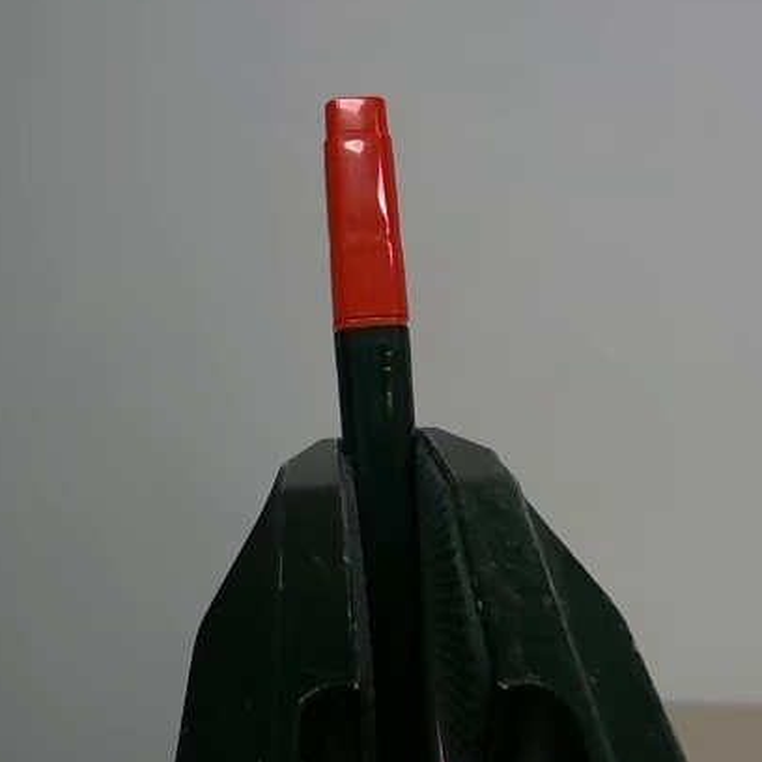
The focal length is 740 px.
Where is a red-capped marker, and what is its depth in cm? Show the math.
Position in the image: (366, 225)
Edges: (328, 214), (399, 210)
Size in the image = sqrt((399 - 328)^2 + (214 - 210)^2) = 71 px
True size ≈ 1.0 cm
Depth = focal length * true size / size in the image = 740 * 1.0 / 71 = 10.4 cm
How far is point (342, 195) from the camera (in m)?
0.106
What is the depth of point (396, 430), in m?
0.095
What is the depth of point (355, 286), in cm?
10.2
